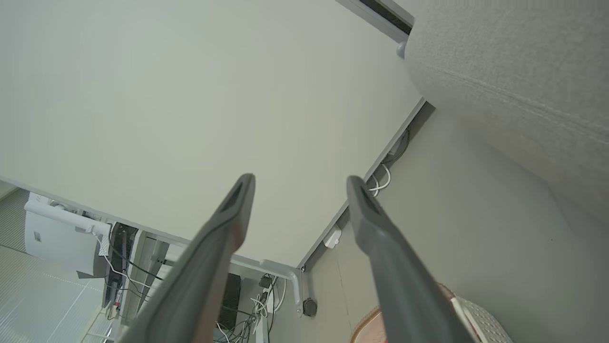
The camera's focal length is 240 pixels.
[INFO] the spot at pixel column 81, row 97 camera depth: 64.7 cm
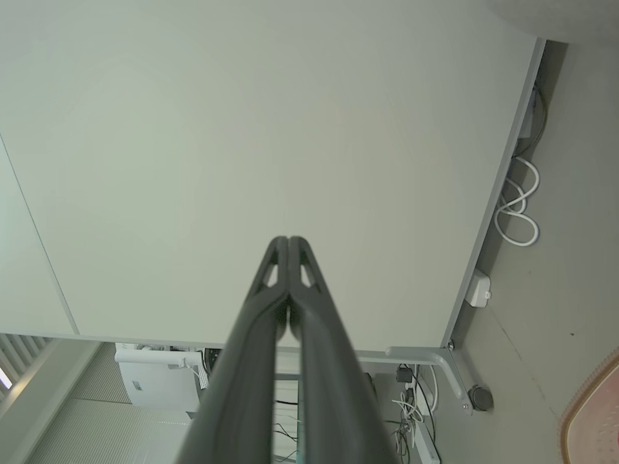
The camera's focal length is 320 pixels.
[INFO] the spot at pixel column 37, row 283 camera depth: 88.2 cm
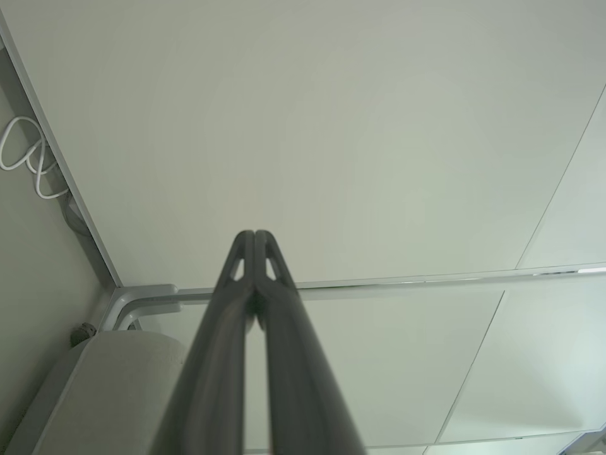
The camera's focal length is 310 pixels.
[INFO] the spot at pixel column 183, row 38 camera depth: 53.7 cm
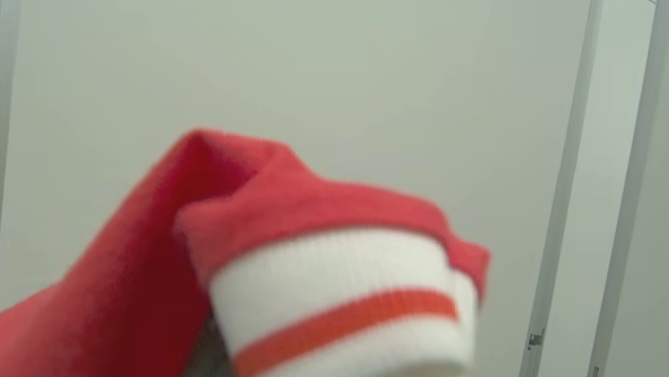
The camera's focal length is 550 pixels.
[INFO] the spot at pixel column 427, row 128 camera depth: 90.2 cm
